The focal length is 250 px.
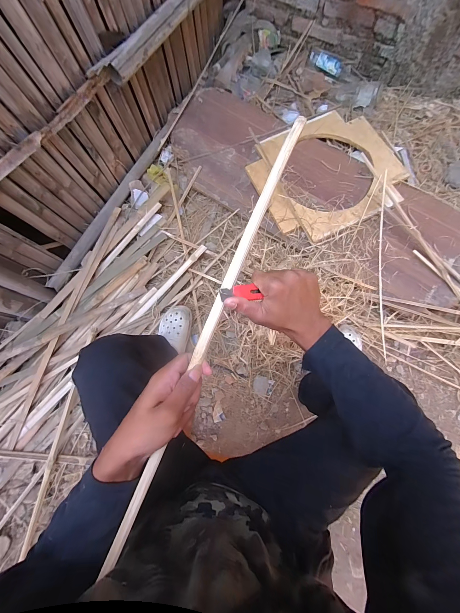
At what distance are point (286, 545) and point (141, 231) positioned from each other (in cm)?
91.4

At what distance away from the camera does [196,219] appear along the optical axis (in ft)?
3.053

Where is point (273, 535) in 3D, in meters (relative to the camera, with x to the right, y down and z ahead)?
(0.069, 0.366, 0.402)

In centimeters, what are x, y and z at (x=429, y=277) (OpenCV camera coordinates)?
(61.8, -9.0, 78.2)

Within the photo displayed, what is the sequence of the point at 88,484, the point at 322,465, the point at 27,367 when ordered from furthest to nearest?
the point at 27,367, the point at 322,465, the point at 88,484

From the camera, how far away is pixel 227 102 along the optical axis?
999 mm

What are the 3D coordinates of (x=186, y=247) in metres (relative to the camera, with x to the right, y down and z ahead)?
(-0.152, -0.209, 0.892)

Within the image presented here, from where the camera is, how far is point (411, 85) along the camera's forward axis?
98.6cm

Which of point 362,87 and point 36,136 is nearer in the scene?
point 36,136

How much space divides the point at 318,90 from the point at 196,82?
19.72 inches

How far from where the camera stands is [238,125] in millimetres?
967

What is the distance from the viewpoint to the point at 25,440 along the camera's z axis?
73.8 centimetres

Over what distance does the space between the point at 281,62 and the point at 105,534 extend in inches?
59.83

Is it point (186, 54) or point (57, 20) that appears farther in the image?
point (186, 54)

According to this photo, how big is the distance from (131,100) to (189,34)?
1.228 ft

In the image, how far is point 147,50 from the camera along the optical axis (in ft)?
2.443

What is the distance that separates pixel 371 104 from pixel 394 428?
1207mm

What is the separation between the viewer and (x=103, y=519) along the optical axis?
0.282 meters

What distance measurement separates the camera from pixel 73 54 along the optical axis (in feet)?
2.109

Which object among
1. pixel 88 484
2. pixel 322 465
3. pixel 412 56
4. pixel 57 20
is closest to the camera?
pixel 88 484

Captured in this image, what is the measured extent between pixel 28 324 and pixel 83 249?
296mm

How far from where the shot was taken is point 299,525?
1.366 ft

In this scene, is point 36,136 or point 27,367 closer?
point 36,136
